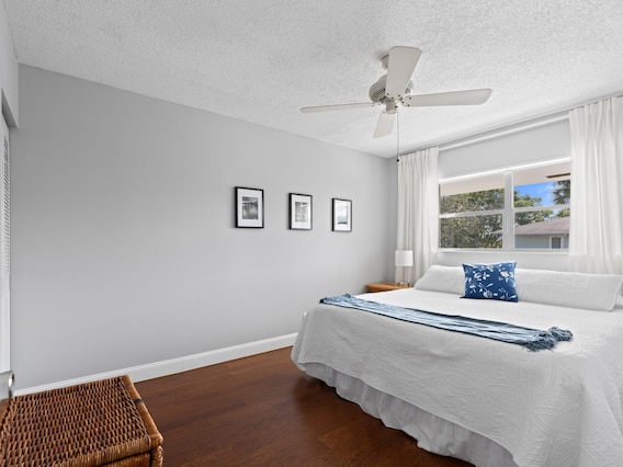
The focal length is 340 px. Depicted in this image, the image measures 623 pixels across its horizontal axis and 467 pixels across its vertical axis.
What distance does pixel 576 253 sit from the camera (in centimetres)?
328

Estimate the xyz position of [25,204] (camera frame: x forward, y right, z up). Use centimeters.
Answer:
(240, -207, 21)

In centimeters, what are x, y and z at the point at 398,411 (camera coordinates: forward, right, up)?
(220, 55, -113)

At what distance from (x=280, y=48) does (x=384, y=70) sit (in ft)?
2.69

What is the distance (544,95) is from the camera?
3074 mm

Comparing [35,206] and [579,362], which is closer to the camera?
[579,362]

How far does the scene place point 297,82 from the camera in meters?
2.75

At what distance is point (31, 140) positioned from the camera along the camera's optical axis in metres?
2.44

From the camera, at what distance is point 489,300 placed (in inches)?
124

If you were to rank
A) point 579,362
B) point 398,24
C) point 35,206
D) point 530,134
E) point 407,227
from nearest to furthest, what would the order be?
point 579,362
point 398,24
point 35,206
point 530,134
point 407,227

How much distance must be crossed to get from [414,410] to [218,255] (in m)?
2.18

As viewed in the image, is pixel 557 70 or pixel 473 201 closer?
pixel 557 70

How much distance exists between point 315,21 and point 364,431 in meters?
2.52

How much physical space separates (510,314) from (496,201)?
75.3 inches

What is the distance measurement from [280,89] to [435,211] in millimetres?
2622

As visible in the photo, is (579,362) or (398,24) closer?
(579,362)

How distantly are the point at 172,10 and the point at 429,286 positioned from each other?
3340 millimetres

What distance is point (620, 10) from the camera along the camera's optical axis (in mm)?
1974

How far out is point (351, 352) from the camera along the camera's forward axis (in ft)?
8.19

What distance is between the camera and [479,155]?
13.5ft

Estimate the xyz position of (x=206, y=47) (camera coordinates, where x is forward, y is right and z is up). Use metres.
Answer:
(2.27, -0.70, 1.25)

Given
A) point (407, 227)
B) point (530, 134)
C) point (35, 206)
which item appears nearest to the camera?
point (35, 206)

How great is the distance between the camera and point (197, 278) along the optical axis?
324 cm
